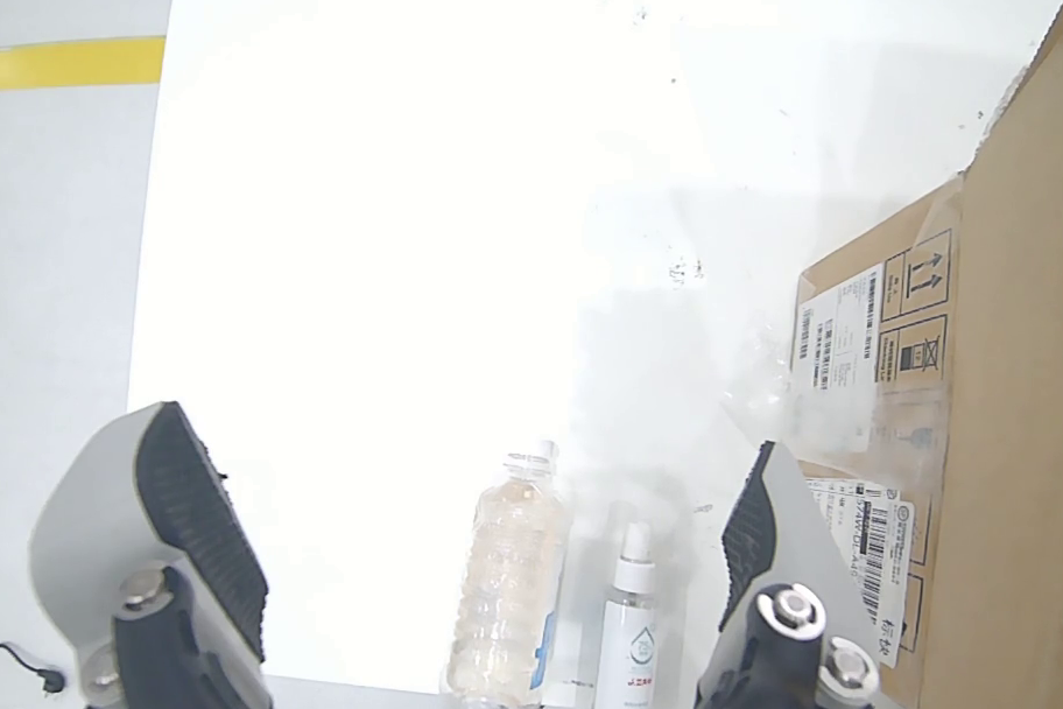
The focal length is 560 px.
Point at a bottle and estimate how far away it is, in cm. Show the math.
Location: (509, 591)
Edge pixels: (466, 568), (559, 584)
Size in pixels = √((559 − 466)² + (584 − 568)²) = 94 px
Actual size ≈ 6.1 cm
Distance = focal length × actual size ÷ size in pixels = 560 × 6.1 ÷ 94 = 36.3 cm
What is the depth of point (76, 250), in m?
1.070
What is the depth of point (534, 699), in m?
0.357
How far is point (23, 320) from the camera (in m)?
1.075
